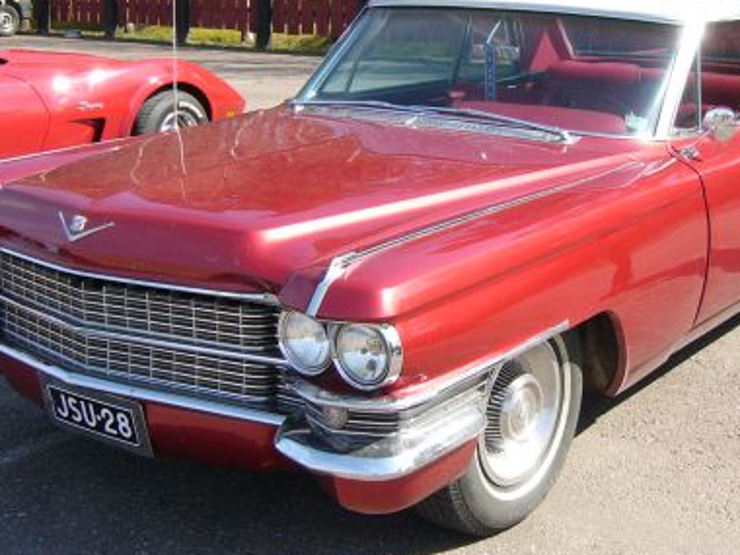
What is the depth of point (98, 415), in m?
3.279
